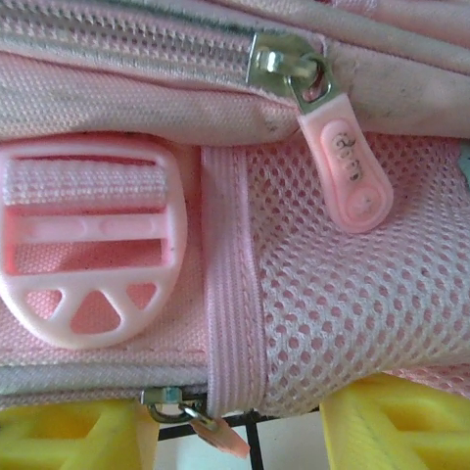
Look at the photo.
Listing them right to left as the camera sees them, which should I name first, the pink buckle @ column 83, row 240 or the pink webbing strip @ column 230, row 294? The pink webbing strip.
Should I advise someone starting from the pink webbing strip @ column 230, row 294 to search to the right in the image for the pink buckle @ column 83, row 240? No.
